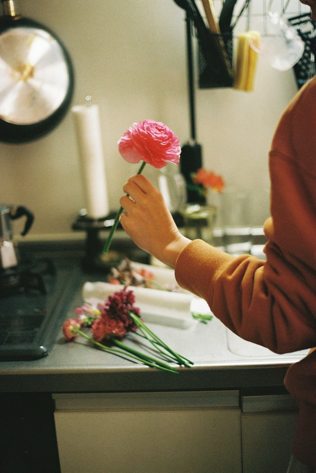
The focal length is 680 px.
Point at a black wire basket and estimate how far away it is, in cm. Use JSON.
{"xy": [213, 64], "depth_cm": 138.2}
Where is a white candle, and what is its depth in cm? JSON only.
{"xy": [91, 160], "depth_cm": 145.3}
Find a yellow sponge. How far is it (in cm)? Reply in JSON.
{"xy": [246, 61], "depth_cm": 139.3}
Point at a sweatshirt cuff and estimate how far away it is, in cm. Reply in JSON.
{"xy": [200, 267], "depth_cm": 101.7}
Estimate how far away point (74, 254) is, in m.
1.61
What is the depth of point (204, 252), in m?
1.03
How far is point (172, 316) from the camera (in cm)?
128.3
